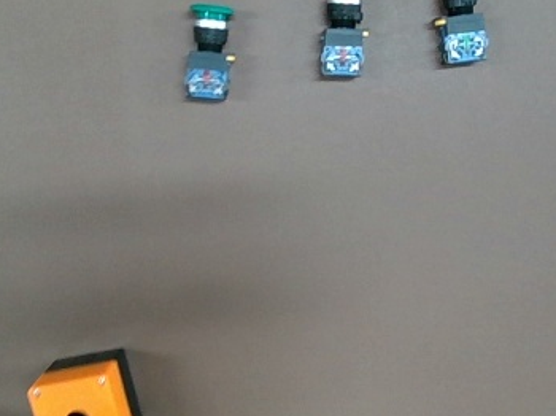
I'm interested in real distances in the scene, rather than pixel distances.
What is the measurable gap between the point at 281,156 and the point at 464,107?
17.1 cm

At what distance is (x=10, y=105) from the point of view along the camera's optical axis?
1.827 ft

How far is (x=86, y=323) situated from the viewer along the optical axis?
59.0 cm

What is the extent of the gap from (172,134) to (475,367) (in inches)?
14.49

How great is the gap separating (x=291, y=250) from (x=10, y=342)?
28.5 centimetres

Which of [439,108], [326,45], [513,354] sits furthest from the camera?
[513,354]

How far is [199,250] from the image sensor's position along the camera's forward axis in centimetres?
57.7

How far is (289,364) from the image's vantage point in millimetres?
596

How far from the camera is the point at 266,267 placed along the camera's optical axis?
1.902 ft

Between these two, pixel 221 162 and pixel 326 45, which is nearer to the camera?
pixel 326 45

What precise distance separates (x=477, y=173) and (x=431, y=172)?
0.04m

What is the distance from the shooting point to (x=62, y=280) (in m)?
0.58

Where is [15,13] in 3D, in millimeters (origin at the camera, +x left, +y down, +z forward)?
(228, -169, 543)

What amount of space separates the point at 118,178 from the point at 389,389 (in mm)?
331

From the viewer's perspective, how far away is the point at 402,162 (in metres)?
0.56

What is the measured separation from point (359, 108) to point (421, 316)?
0.680 ft

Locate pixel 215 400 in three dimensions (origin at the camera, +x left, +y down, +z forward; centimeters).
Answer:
(6.2, 19.1, 60.3)

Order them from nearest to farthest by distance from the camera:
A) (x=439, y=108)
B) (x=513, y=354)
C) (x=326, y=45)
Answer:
(x=326, y=45) < (x=439, y=108) < (x=513, y=354)

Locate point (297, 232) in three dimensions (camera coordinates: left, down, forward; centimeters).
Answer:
(-1.9, 2.3, 57.4)

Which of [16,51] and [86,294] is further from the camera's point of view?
[86,294]

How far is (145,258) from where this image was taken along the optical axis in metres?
0.58

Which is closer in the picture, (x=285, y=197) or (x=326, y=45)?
(x=326, y=45)

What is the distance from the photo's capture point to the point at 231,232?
0.57 metres
